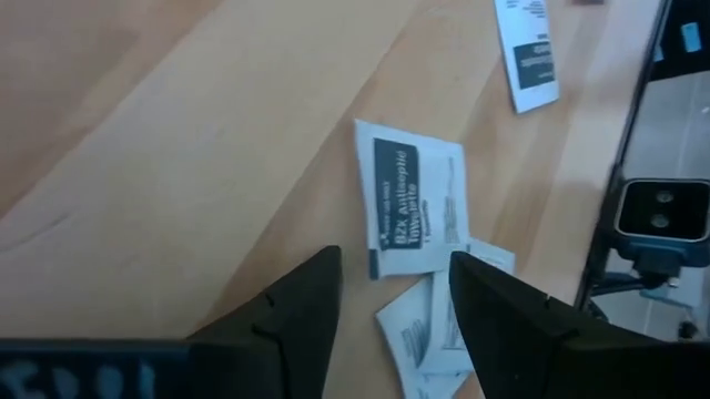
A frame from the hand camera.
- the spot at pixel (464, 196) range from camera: 14.3 cm
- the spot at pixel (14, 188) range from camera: 6.6 cm
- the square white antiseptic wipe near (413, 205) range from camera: 12.6 cm
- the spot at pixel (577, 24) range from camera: 21.1 cm
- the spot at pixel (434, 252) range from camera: 13.1 cm
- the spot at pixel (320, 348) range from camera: 9.4 cm
